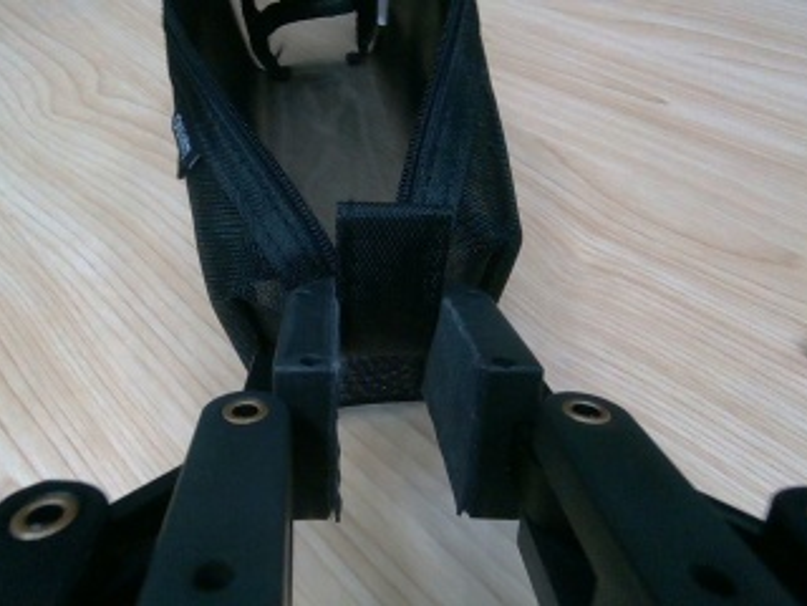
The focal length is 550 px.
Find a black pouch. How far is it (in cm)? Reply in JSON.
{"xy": [344, 165], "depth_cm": 22.2}
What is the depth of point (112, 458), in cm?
15.4
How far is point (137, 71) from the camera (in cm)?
29.2
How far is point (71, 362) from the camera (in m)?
0.176
